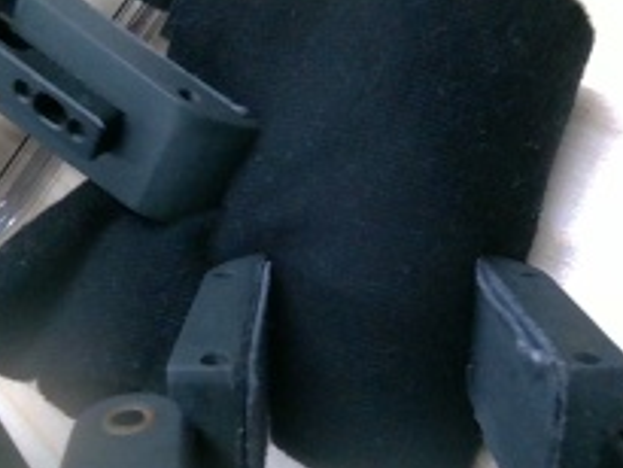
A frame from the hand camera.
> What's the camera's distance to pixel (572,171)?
11.7 centimeters
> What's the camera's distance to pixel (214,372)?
6.9 centimeters
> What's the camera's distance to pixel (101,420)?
6.7 centimeters
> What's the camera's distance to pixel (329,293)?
9.0 centimeters
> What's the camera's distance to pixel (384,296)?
8.8 centimeters
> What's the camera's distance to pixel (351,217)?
10.1 centimeters
